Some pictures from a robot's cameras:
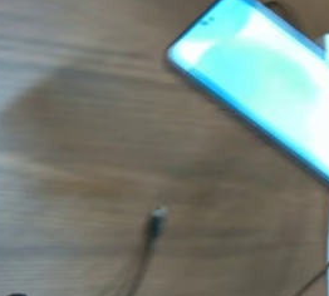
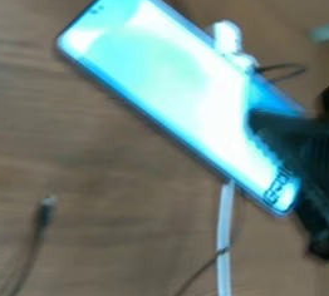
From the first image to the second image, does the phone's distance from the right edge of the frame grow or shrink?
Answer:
grow
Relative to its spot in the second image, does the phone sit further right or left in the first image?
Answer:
right
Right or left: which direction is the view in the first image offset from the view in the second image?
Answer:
left
